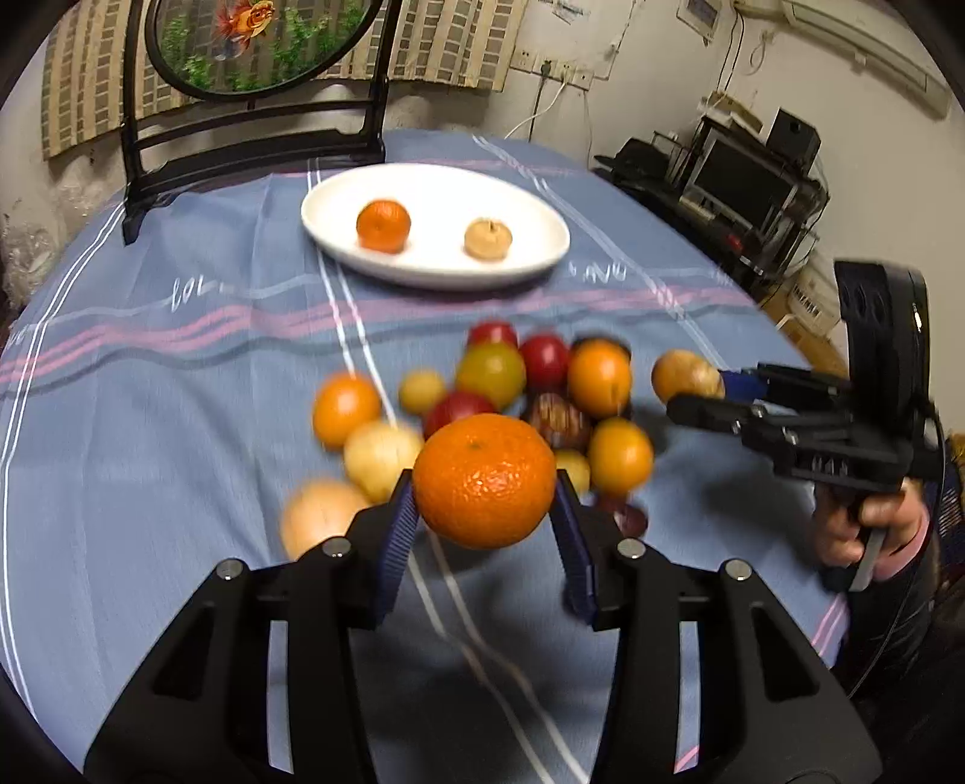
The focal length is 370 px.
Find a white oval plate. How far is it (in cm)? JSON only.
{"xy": [531, 205], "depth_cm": 38.1}
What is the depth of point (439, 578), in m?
0.15
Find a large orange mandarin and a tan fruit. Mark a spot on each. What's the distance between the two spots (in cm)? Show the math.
Large orange mandarin: at (484, 481), depth ~ 10.2 cm
Tan fruit: at (487, 239), depth ~ 29.6 cm
Offset across the image ~ 14.8 cm
Depth offset = 29.6 - 10.2 = 19.4 cm
Total distance = sqrt(offset across the image**2 + depth offset**2) = sqrt(14.8**2 + 19.4**2) = 24.4 cm
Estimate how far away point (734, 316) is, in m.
0.37
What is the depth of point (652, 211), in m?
1.10
